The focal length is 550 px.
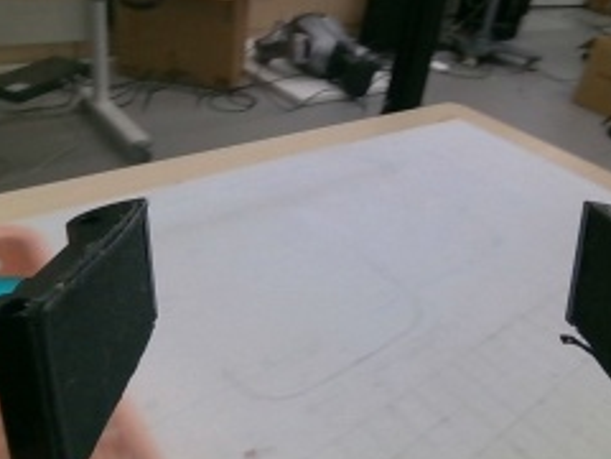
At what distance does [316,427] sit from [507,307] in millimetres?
177

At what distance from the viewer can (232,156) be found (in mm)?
562

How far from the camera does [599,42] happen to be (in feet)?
8.846

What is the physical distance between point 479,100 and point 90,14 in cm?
179.4

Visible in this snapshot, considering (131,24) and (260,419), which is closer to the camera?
(260,419)

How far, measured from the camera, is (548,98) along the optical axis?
2887 millimetres

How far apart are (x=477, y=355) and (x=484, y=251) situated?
0.408 ft

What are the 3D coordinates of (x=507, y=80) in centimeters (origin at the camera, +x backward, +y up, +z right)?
(-305.1, 83.7, 113.5)

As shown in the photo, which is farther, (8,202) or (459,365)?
(8,202)

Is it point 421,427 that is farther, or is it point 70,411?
point 421,427

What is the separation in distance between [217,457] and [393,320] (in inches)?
5.78

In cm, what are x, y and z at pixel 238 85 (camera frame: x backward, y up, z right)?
(-240.8, 63.6, -29.8)

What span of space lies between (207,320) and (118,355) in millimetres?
258

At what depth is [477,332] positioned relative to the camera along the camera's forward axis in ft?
1.191

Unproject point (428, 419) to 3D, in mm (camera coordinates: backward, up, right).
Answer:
(-300, -102, 66)

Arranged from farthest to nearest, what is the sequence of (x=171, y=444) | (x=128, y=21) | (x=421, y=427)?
(x=128, y=21), (x=421, y=427), (x=171, y=444)

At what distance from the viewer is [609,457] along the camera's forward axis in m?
0.296

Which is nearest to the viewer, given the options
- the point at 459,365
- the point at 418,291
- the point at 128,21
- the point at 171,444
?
the point at 171,444

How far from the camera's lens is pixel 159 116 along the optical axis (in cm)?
204.6

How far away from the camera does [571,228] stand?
1.650ft

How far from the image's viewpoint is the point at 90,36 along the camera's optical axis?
180.5 cm

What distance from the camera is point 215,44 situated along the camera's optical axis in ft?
7.318

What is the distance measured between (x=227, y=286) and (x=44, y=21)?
173.3cm
